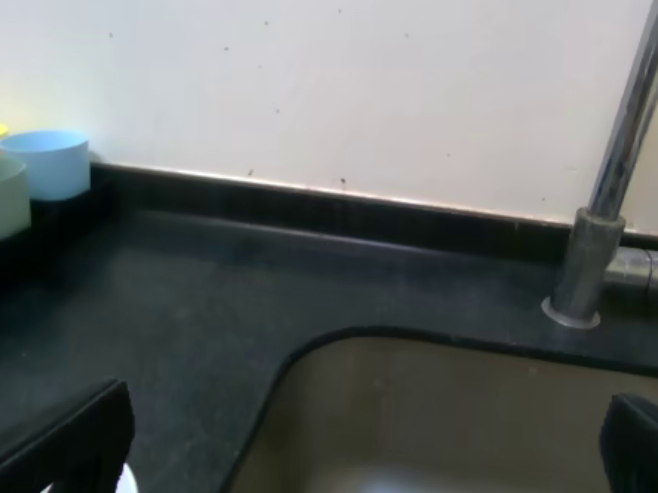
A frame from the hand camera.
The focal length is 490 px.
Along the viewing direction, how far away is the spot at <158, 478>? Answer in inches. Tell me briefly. The camera sees the spot at <158, 478> at a depth of 10.6 in.
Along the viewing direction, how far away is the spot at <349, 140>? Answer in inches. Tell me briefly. The camera sees the spot at <349, 140> at a depth of 18.9 in.
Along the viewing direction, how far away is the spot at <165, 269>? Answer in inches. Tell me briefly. The camera sees the spot at <165, 269> at a depth of 17.9 in.
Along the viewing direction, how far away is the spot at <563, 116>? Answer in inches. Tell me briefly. The camera sees the spot at <563, 116> at a depth of 16.7 in.
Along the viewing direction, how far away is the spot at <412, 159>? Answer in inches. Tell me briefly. The camera sees the spot at <412, 159> at a depth of 18.7 in.
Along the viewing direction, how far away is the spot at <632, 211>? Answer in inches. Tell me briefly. The camera sees the spot at <632, 211> at a depth of 17.7 in.
